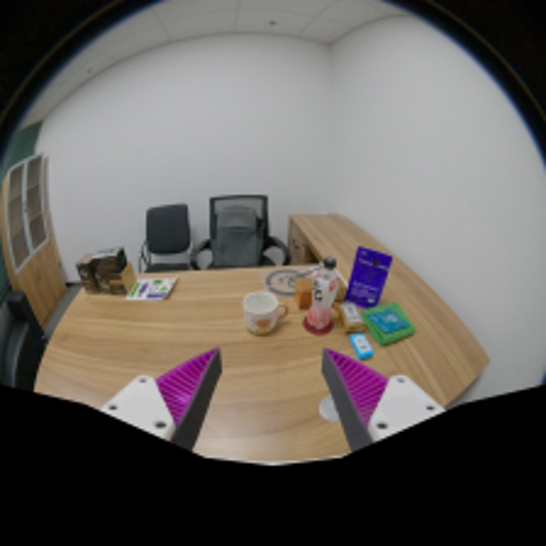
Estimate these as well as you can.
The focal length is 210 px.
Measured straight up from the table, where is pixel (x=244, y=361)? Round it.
0 inches
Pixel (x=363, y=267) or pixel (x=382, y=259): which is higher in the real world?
pixel (x=382, y=259)
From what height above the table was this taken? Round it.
17 inches
